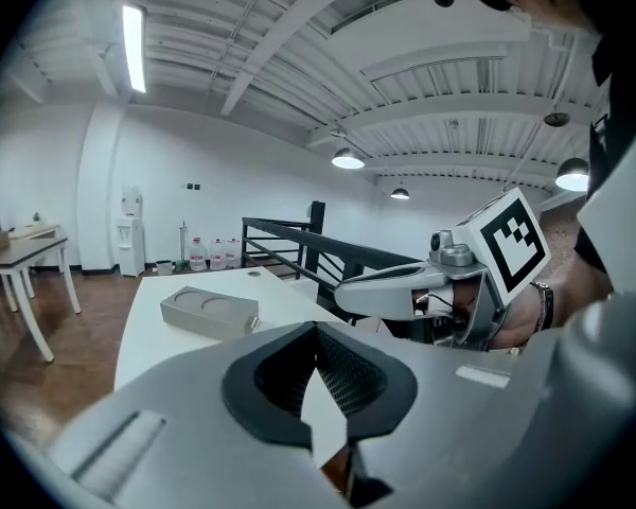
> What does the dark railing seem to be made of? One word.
Metal
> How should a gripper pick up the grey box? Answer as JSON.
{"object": "grey box", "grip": "across its narrow sides", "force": "gentle", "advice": "keep it level and avoid crushing it"}
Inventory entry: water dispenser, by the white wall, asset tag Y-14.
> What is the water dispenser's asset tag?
The water dispenser's asset tag is Y-14.
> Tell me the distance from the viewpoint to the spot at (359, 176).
466 centimeters
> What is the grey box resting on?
The grey box is resting on the white table.
